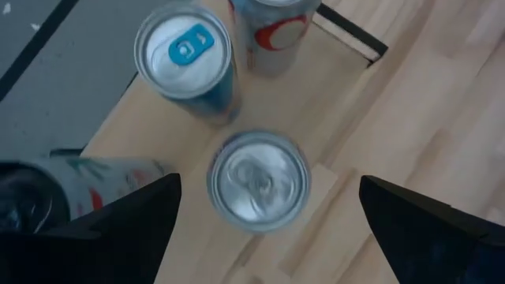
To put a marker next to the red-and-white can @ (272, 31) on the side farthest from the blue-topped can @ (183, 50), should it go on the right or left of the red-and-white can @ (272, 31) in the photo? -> right
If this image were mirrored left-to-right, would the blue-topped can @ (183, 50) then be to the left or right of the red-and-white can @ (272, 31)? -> right
